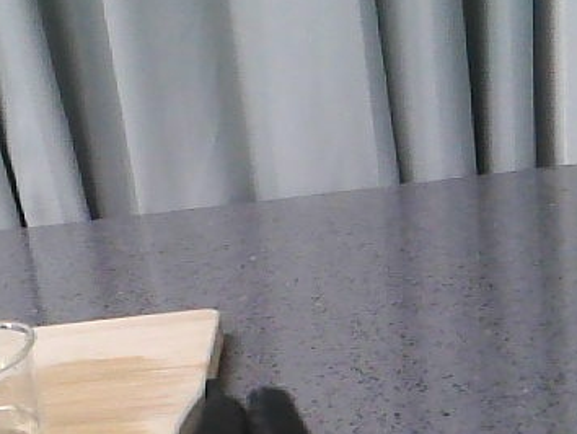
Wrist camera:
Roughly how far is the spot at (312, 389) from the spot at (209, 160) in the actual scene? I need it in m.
About 0.402 meters, straight-line.
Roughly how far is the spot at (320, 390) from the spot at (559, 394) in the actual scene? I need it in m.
About 0.106 meters, straight-line.
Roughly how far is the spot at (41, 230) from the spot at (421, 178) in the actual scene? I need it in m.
About 0.359 meters, straight-line.
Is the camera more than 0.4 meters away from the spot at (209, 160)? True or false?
true
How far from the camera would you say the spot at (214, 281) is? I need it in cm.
Close to 54.9 centimeters.
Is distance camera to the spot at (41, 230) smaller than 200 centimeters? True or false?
true
